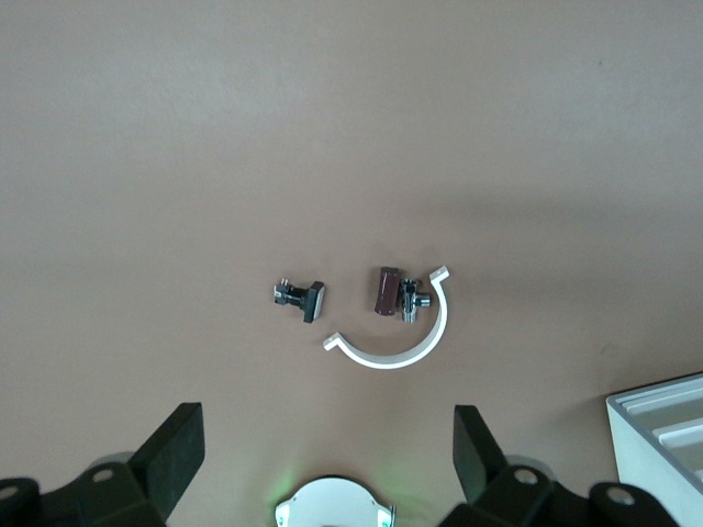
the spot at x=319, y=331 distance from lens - 605mm
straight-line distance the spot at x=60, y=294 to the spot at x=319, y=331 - 363mm
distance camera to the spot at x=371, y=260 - 574mm
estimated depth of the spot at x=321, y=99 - 514mm
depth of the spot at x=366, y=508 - 673mm
